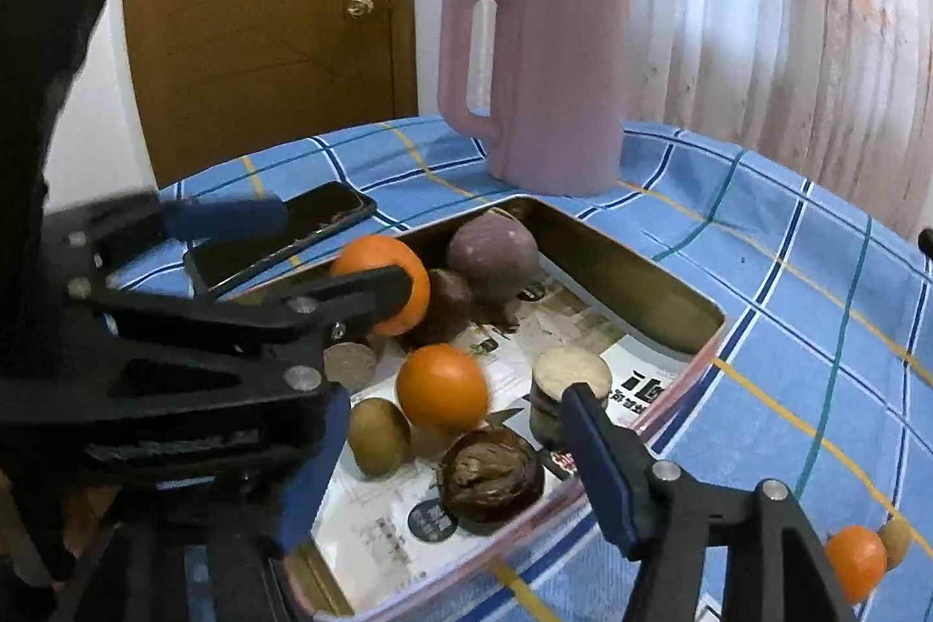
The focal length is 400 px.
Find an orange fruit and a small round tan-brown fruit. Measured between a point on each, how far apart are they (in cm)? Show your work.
Orange fruit: at (442, 393), depth ≈ 14.7 cm
Small round tan-brown fruit: at (377, 431), depth ≈ 14.3 cm
Gap across the image ≈ 2.9 cm
Depth gap = 14.7 − 14.3 = 0.4 cm
Straight-line distance = √(gap across the image² + depth gap²) = √(2.9² + 0.4²) = 2.9 cm
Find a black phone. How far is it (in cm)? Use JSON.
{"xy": [218, 266], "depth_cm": 26.2}
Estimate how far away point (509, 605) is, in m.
0.106
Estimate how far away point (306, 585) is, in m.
0.109
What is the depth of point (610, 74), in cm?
29.3
